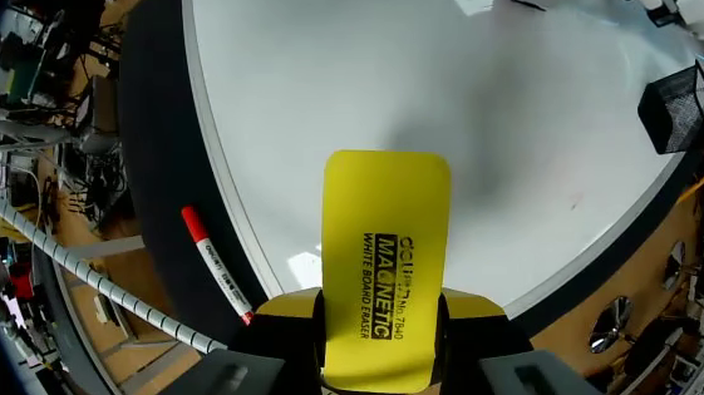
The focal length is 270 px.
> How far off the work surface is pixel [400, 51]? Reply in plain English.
Its height is 0.0 cm.
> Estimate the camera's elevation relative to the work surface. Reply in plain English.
It's 20.2 cm up.
